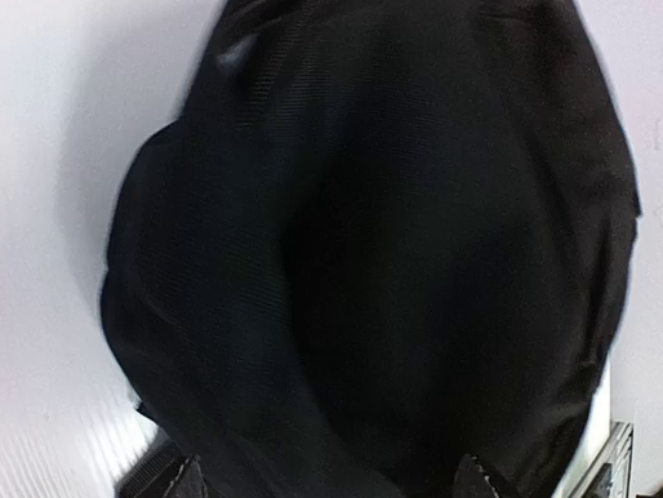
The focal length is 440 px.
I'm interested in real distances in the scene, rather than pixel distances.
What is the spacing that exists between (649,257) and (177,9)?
642 millimetres

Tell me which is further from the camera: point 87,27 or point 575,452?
point 575,452

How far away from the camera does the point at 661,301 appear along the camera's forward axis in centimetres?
51.2

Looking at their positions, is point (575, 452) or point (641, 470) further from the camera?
point (641, 470)

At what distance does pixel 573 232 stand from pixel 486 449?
114 mm

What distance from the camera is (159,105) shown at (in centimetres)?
19.6

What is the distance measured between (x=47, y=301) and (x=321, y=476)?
5.14 inches

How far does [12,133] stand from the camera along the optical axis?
0.151 meters

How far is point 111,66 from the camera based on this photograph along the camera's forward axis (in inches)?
7.13

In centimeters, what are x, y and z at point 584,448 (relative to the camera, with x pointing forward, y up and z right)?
(48.9, -27.1, 34.6)

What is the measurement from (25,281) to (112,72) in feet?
0.344

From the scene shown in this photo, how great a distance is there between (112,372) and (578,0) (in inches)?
29.48

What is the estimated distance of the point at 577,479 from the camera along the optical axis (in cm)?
47.2

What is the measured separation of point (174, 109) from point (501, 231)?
16.1 centimetres

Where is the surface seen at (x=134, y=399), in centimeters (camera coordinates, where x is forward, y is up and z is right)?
(17.6, -6.7, -8.8)

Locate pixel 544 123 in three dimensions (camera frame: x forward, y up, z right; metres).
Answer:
(0.184, 0.059, 0.100)

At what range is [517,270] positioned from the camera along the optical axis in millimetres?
164

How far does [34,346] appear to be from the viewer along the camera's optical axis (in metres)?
0.151

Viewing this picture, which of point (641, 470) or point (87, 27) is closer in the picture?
point (87, 27)

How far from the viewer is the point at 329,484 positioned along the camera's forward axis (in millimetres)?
124

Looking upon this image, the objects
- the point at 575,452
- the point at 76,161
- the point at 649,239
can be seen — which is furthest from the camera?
the point at 649,239

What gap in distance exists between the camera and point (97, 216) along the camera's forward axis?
0.174 metres

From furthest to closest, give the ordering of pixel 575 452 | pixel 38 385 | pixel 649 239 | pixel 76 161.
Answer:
pixel 649 239
pixel 575 452
pixel 76 161
pixel 38 385
